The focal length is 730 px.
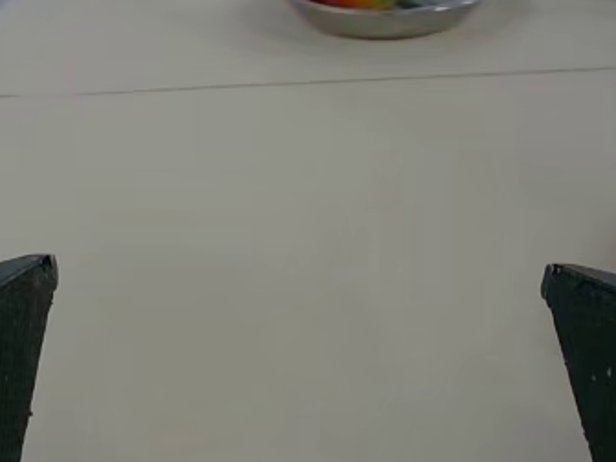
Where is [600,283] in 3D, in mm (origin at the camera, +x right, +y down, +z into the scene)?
(37, 7, 94)

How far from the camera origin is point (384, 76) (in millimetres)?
403

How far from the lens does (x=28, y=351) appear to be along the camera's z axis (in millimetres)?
89

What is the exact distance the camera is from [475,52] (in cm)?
42.2

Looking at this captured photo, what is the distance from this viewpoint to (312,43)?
45.4 cm

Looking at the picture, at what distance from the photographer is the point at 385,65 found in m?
0.417

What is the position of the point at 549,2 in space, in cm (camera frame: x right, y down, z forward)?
(15.6, -14.9, 48.3)

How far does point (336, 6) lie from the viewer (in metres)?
0.459

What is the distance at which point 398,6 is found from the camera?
0.463 m

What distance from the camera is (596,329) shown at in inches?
3.66

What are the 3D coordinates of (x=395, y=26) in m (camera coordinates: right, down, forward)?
(0.051, -0.121, 0.433)

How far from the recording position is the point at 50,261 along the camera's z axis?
100mm
